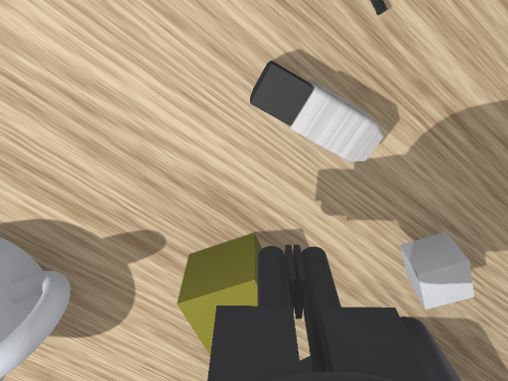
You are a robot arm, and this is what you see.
How far should I advance the hand so its fingertips are level with the cube located at (218, 283)?
1.3cm
Sighting down the gripper, is the cube located at (218, 283) within 4.4cm of that line?
A: Yes
B: No
A
How much farther forward along the gripper's axis is the plug located at (317, 113) than the fingertips?
A: 2.4cm
B: 4.7cm
A
